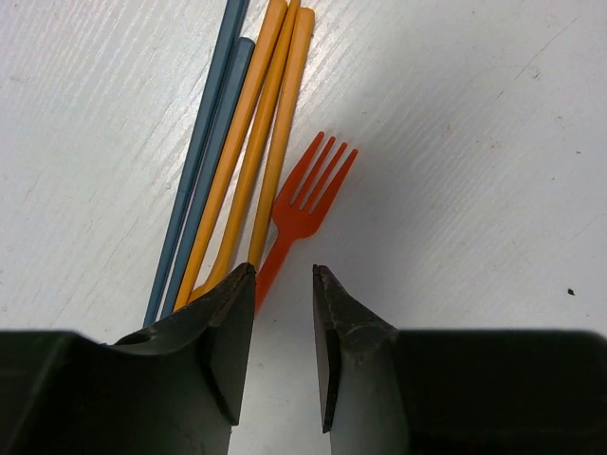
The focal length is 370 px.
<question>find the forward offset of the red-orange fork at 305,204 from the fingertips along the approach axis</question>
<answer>Approximately 32 mm.</answer>
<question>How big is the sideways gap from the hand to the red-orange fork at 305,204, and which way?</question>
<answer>9 mm right.</answer>
